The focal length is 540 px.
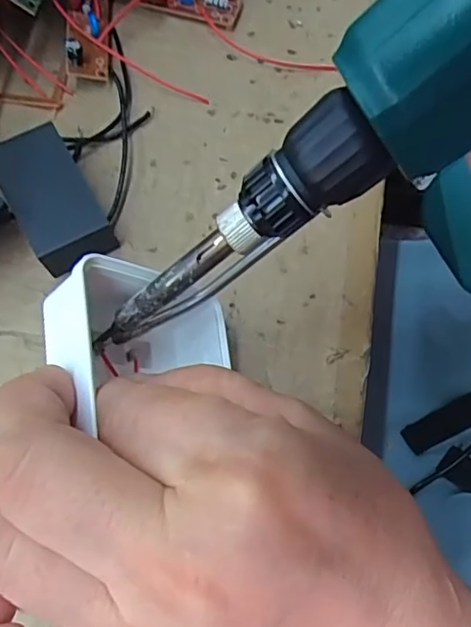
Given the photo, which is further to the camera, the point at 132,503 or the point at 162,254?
the point at 162,254

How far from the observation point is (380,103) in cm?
12.0

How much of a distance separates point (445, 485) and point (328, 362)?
0.862ft

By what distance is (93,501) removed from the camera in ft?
0.329

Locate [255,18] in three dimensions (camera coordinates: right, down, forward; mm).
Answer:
(10, -127, 263)

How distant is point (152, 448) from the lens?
11.2 centimetres

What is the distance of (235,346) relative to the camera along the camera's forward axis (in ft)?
0.671

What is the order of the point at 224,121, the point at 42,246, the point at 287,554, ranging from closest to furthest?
1. the point at 287,554
2. the point at 42,246
3. the point at 224,121

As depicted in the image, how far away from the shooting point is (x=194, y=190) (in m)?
0.230

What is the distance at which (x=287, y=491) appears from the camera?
101 millimetres

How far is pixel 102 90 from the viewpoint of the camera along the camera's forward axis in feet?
0.819

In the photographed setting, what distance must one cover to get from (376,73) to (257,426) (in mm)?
77

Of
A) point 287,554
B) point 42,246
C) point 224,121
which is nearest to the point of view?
point 287,554

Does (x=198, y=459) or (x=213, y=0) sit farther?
(x=213, y=0)

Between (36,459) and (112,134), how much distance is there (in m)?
0.168

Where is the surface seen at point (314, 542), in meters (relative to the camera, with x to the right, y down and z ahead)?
(0.016, 0.046, 0.102)

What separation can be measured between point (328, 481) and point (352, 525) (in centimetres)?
1.1

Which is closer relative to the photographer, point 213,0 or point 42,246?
point 42,246

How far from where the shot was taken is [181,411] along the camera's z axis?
11.5cm

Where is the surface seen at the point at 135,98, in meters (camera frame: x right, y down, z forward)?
(-0.040, -0.086, 0.246)

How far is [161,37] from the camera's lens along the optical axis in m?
0.261

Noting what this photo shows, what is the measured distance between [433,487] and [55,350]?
33.9 cm
